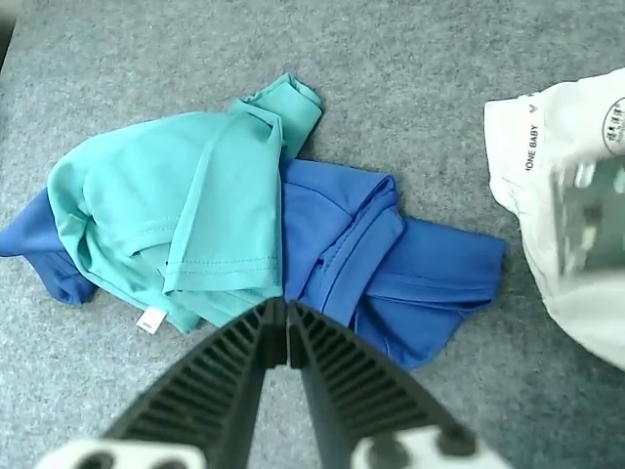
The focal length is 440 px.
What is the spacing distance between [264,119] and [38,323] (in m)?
0.245

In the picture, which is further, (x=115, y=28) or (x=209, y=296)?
(x=115, y=28)

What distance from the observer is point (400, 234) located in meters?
0.262

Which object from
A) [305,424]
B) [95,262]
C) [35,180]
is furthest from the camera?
[35,180]

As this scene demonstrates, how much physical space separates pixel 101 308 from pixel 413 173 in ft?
0.830

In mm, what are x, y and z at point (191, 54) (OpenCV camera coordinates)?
(-104, -159, 389)

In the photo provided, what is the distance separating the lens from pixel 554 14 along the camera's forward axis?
28.7 cm

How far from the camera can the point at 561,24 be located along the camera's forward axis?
0.929 feet

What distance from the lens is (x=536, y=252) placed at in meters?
0.230

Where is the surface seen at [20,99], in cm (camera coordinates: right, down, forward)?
(-29.7, -14.0, 45.3)

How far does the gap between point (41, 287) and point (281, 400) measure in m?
0.233

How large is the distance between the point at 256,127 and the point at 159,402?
235mm

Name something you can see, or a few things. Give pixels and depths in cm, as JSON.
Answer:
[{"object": "teal shirt", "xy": [167, 205], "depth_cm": 28.3}, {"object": "desk", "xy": [438, 78], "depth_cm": 30.1}]

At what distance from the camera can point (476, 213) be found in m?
0.267

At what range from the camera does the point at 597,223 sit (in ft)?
0.710

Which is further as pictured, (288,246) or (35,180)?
(35,180)

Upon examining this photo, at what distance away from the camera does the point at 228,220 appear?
0.890 ft

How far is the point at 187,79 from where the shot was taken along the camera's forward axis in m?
0.382
